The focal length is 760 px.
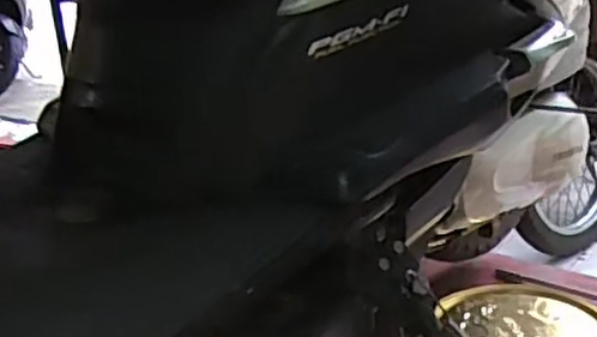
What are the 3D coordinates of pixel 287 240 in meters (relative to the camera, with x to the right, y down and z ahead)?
(-0.009, 0.059, 0.626)

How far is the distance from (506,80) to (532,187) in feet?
0.938

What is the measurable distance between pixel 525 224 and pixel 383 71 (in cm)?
128.1

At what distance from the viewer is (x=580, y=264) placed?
6.116 ft

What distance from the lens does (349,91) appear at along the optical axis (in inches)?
24.93

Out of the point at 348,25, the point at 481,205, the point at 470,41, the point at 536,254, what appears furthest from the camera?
the point at 536,254

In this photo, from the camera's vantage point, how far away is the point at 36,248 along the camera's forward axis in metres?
0.651

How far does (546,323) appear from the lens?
106.1 centimetres

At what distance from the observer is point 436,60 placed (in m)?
0.671

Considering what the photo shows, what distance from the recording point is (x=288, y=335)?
0.560 m

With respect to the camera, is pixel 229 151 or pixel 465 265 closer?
pixel 229 151

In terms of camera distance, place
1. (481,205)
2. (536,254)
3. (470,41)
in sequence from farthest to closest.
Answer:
(536,254)
(481,205)
(470,41)

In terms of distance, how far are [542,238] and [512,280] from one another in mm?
688

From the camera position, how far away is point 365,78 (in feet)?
2.095

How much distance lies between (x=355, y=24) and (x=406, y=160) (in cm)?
11.9

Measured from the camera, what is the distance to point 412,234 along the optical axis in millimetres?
695

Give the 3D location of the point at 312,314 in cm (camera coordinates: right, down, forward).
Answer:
(1.1, 11.8, 61.3)

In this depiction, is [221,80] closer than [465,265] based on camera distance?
Yes

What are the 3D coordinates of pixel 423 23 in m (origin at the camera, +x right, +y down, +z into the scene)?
(0.107, -0.123, 0.653)

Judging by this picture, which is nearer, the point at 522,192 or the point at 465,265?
the point at 522,192

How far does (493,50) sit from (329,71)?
0.614 feet

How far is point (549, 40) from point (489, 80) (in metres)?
0.100

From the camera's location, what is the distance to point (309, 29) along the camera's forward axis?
621 mm
